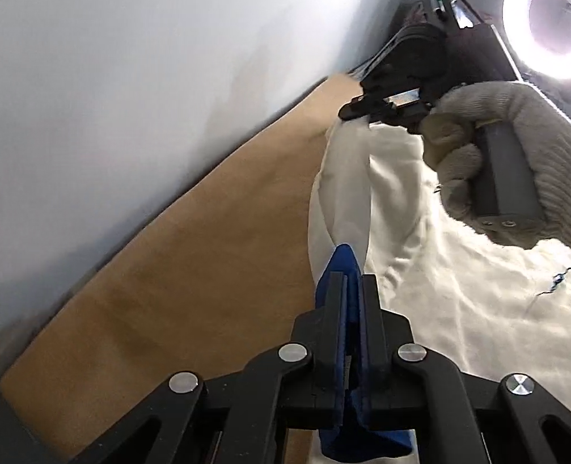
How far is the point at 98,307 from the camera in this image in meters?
0.210

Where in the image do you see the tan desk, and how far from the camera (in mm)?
[190,267], 254 mm

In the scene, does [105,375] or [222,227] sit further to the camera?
[222,227]

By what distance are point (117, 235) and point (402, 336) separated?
25.1 cm

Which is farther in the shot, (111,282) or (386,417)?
(111,282)

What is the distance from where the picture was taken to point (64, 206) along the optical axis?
195mm

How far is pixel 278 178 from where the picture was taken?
1.167 feet

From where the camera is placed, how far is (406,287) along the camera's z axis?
0.297m

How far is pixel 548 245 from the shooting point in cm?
39.5

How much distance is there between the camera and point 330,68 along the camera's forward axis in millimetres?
625

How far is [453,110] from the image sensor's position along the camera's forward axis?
7.04 inches

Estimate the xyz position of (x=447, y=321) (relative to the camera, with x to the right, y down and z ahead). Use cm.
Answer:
(13.8, 8.2, 27.4)

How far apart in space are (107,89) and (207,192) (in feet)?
0.478

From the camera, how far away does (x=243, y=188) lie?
13.07 inches

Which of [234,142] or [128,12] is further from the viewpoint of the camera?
[234,142]

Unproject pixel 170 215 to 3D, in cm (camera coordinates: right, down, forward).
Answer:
(-9.7, -1.2, 28.1)

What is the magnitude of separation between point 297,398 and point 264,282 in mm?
191

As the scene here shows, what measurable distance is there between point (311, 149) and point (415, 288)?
0.685 feet

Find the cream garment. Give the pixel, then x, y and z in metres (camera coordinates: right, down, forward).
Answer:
(490, 290), at (0.203, 0.065, 0.305)
